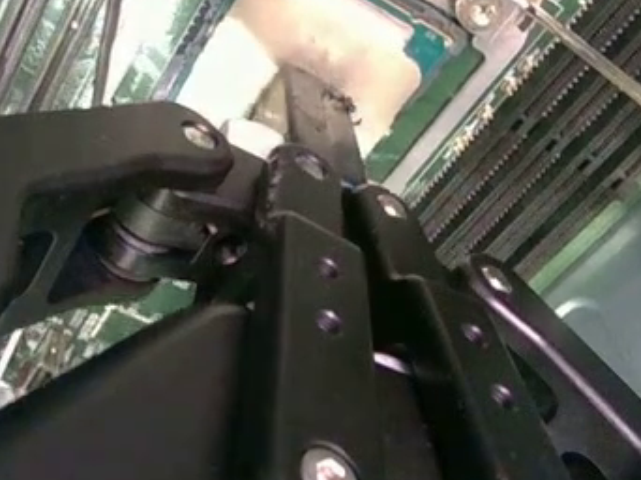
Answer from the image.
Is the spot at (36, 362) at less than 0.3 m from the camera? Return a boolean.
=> True
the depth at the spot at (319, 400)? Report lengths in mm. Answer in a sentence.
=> From the lens, the spot at (319, 400) is about 72 mm away.
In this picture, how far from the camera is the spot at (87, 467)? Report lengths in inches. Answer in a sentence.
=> The spot at (87, 467) is at a depth of 2.4 in.
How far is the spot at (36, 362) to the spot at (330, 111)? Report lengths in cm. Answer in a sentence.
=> The distance from the spot at (36, 362) to the spot at (330, 111) is 11.8 cm.
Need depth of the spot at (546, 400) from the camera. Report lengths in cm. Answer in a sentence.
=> The depth of the spot at (546, 400) is 11.2 cm.
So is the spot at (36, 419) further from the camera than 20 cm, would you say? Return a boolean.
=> False
